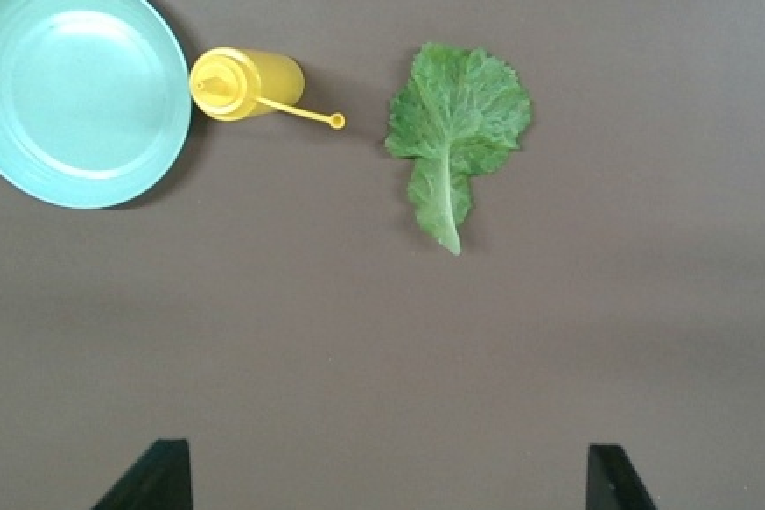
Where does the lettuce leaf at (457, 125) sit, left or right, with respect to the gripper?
right

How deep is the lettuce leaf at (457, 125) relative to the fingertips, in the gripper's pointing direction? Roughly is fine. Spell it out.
forty-two centimetres

